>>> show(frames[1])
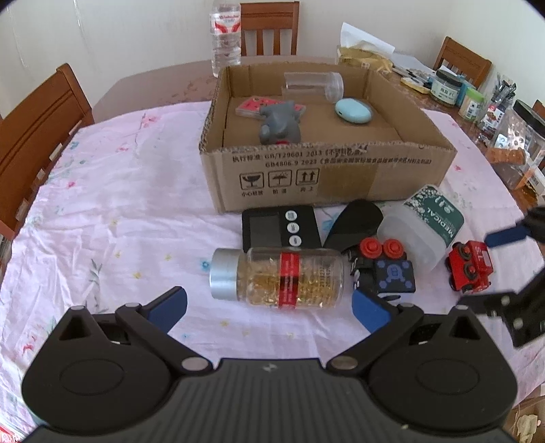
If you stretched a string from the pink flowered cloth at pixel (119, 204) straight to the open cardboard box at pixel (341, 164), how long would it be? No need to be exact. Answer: Somewhere around 24cm.
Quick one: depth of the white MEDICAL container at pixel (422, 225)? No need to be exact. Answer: It's 19cm away.
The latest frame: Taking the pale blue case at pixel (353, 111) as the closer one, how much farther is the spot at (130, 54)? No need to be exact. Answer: The gap is 61cm.
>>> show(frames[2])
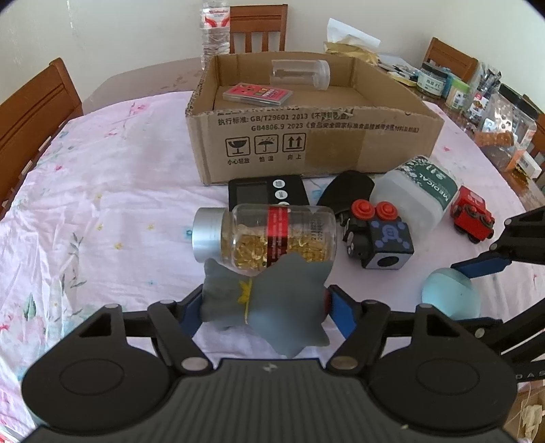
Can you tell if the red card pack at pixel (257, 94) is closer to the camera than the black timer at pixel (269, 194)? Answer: Nope.
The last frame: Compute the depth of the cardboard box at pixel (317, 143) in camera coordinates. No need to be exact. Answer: That's 21cm.
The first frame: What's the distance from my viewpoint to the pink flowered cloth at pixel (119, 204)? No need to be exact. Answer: It's 25cm away.
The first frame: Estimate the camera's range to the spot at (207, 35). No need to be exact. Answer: The camera is 95cm from the spot at (207, 35).
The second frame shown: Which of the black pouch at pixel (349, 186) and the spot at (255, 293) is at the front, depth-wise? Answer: It's the spot at (255, 293).
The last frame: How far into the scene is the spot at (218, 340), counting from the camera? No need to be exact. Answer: Depth: 15cm.
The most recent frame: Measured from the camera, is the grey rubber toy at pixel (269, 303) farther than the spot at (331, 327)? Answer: Nope.
